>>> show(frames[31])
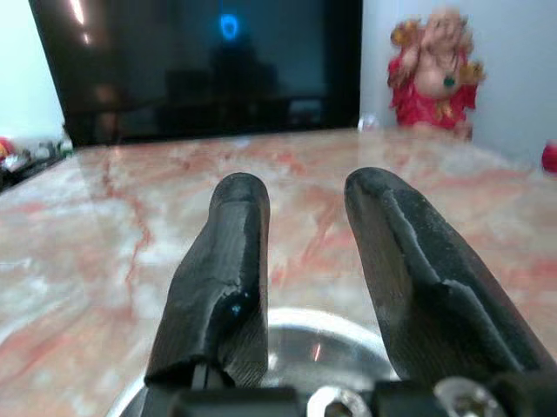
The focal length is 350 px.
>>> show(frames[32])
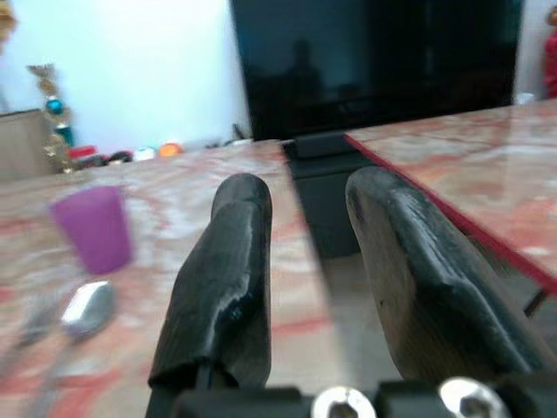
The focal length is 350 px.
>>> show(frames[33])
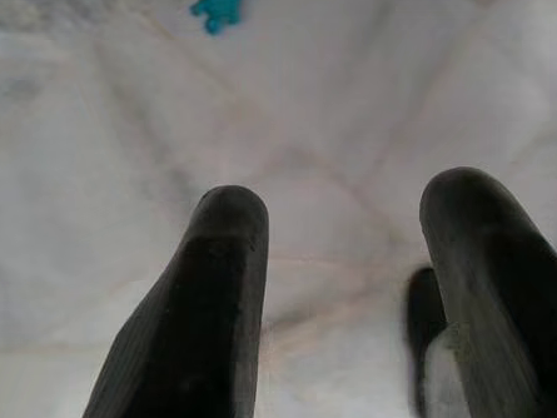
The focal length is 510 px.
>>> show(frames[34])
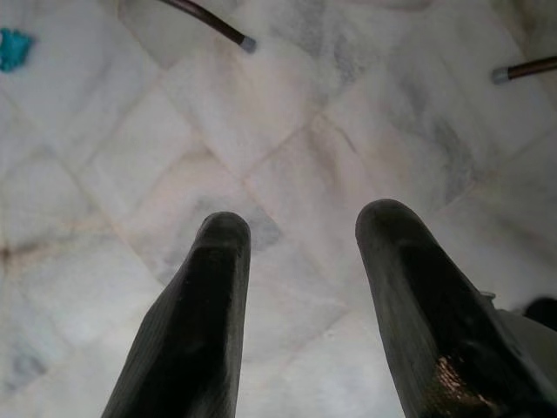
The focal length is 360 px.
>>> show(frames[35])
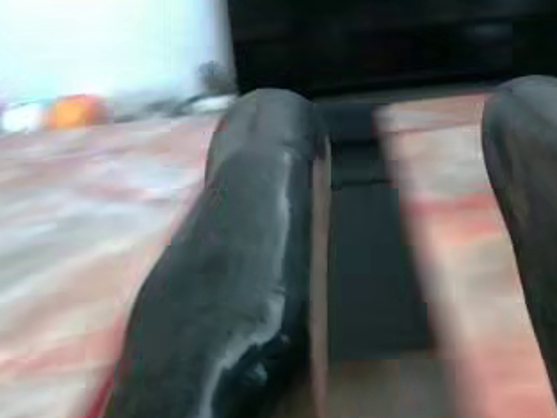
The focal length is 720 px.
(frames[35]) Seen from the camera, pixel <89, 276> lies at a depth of 53.3 centimeters.
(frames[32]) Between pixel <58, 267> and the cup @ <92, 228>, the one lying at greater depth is pixel <58, 267>.
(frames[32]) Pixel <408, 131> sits 86.7 centimeters from the camera.
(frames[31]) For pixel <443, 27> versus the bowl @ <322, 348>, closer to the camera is the bowl @ <322, 348>.
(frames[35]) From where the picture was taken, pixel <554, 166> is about 7.4 centimeters away.
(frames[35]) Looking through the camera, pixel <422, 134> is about 81.1 centimeters away.
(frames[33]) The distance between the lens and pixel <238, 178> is 68.6 centimeters.
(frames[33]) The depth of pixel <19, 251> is 73.3 centimeters.
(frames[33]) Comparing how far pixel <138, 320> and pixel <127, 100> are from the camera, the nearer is pixel <138, 320>.
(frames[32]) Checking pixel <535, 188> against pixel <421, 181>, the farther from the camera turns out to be pixel <421, 181>.
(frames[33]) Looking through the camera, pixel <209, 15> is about 69.4 centimeters away.
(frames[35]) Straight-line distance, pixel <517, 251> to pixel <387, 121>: 79.5 centimeters.
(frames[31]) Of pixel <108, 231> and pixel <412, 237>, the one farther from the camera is pixel <108, 231>.
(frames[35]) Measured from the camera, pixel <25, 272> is 55.6 centimeters away.
